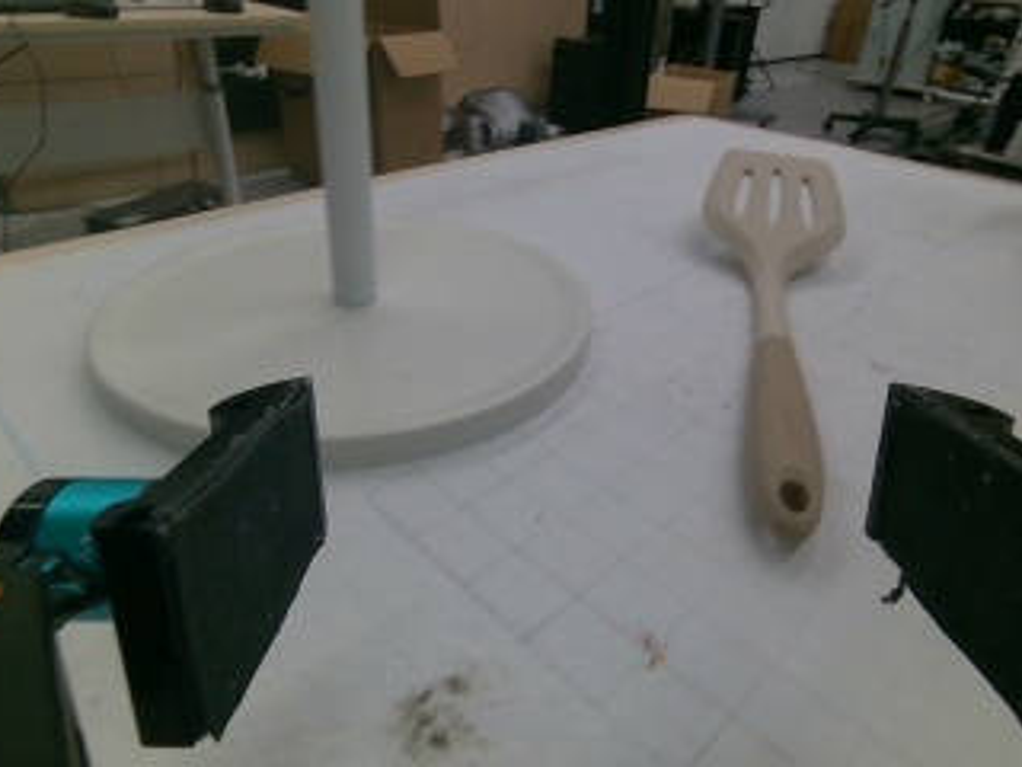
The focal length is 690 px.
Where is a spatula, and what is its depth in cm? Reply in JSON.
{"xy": [755, 209], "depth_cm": 38.8}
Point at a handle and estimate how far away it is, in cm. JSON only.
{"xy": [784, 433], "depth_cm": 22.2}
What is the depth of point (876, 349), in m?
0.309
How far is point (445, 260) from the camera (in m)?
0.347
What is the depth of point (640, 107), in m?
1.510
